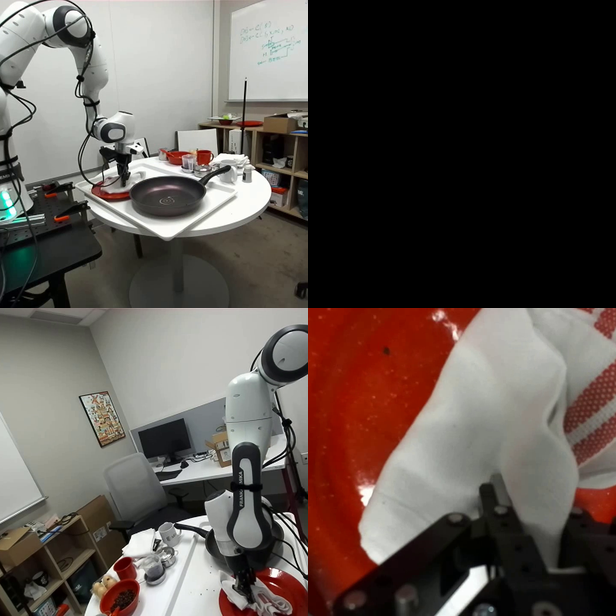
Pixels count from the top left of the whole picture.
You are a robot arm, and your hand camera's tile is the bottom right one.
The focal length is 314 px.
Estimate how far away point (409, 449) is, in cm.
15.5
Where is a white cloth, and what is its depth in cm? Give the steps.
Position in the image: (481, 424)
Edges: (434, 388), (605, 488)
Apparent span = sqrt((605 - 434)**2 + (488 - 388)**2) = 198 px
Physical span ~ 10.2 cm
Depth = focal length * physical span / apparent span = 314 * 10.2 / 198 = 16.2 cm
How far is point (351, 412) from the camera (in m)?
0.16
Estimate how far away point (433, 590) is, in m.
0.10
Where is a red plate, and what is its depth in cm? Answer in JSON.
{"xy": [335, 419], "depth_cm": 15.7}
